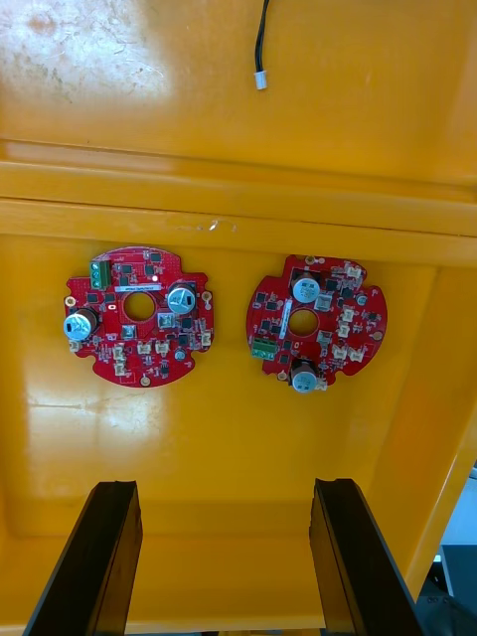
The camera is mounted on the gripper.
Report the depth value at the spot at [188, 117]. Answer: 8.4 inches
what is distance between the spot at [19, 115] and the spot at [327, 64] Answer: 6.6 inches
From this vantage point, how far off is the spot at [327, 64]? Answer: 8.2 inches
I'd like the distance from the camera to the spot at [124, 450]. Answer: 11.7 inches
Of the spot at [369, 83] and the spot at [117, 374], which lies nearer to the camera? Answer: the spot at [369, 83]
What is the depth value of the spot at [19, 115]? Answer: 8.1 inches
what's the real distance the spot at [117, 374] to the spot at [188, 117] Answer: 6.3 inches
